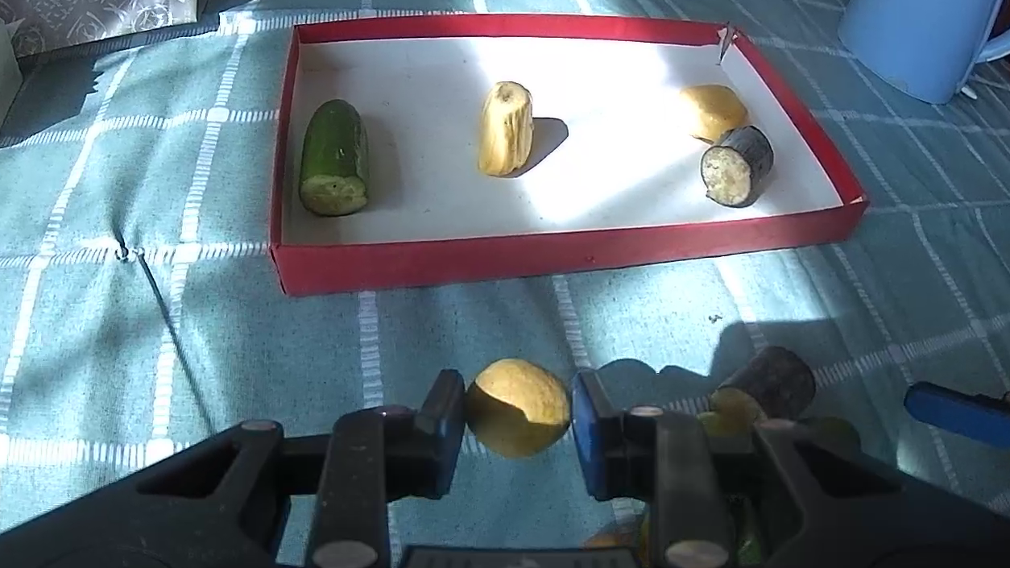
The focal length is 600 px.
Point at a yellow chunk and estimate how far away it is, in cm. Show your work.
Position in the image: (515, 404)
Endpoints: (474, 381), (560, 437)
Span in the image = sqrt((560 - 474)**2 + (437 - 381)**2) = 103 px
Real span ~ 2.5 cm
Distance from the camera = focal length * real span / span in the image = 600 * 2.5 / 103 = 14.6 cm
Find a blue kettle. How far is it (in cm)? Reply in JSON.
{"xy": [918, 19], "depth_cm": 45.3}
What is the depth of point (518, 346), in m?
0.254
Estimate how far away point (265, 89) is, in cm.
34.7
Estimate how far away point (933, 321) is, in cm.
29.9
